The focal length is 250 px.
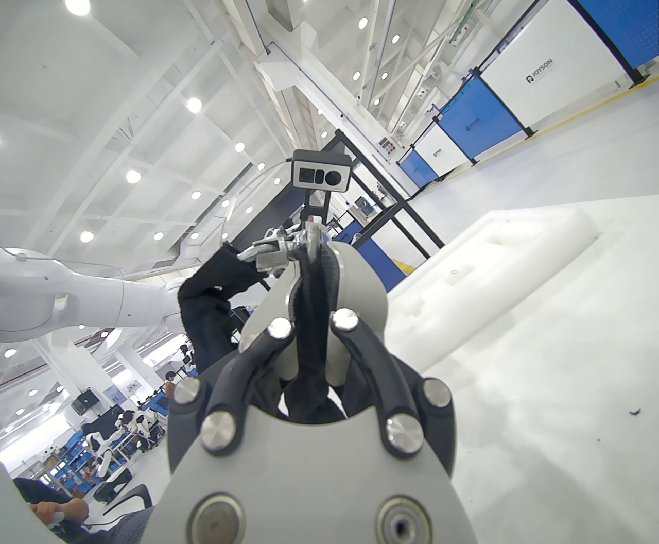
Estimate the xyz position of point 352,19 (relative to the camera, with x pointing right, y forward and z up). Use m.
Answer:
(0.682, 4.208, 4.347)

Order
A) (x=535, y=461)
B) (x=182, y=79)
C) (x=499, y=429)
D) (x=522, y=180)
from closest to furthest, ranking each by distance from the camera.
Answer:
(x=535, y=461) < (x=499, y=429) < (x=522, y=180) < (x=182, y=79)

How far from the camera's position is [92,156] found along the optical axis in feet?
10.211

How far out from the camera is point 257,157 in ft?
20.610

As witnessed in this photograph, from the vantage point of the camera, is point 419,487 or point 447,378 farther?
point 447,378

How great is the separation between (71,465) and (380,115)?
960.2 cm

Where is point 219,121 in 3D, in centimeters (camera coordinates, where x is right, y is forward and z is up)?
(-179.6, 457.9, 260.1)

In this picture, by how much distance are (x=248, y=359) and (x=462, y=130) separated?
4.870 metres

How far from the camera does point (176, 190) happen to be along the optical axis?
517.5 centimetres

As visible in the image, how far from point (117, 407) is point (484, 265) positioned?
6209mm

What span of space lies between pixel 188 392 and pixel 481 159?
508.2 cm

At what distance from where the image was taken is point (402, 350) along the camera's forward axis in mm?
328

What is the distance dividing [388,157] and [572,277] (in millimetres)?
4527

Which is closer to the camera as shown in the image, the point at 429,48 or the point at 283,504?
the point at 283,504

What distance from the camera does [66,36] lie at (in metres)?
2.128

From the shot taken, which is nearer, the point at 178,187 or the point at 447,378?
the point at 447,378

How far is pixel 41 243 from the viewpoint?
3.566 metres

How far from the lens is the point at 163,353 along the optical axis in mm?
5979

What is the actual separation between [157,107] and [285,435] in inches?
182.82

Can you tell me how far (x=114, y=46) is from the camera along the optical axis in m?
2.490

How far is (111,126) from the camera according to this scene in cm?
302.9

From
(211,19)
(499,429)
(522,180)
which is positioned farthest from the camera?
(211,19)

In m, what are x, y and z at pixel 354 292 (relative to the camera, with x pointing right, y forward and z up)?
(0.015, 0.101, -0.013)
